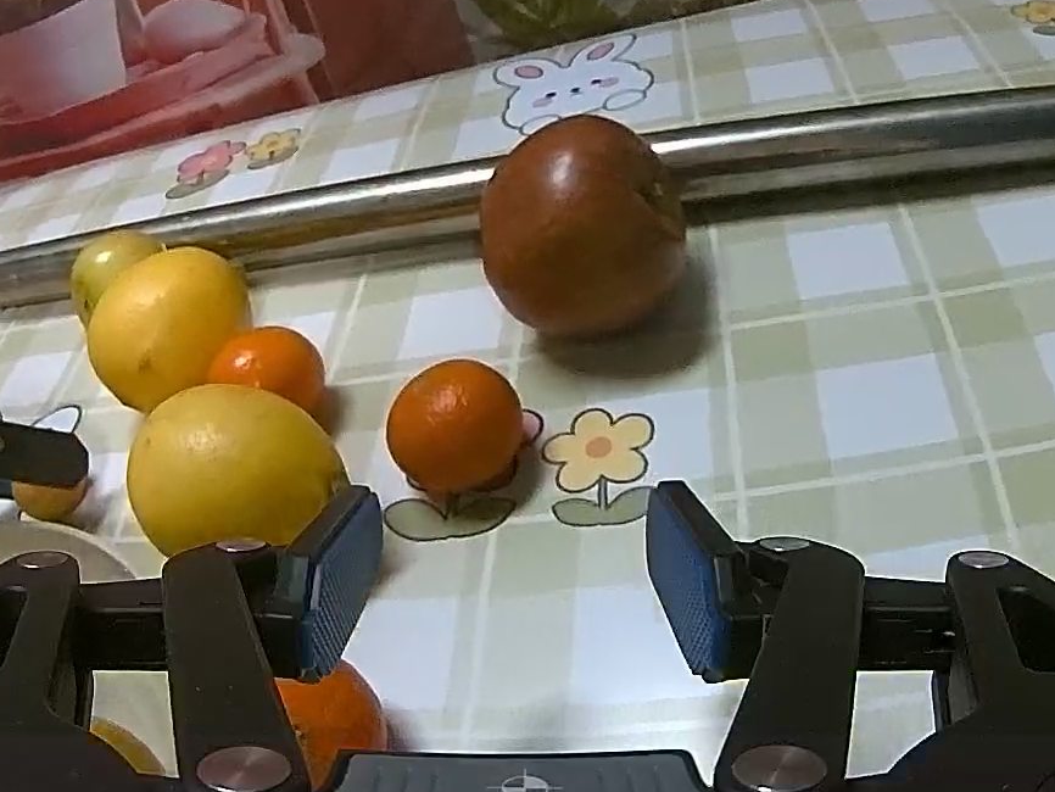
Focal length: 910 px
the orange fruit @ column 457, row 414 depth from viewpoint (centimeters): 23
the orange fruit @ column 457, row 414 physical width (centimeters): 4
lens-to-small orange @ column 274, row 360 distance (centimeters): 27
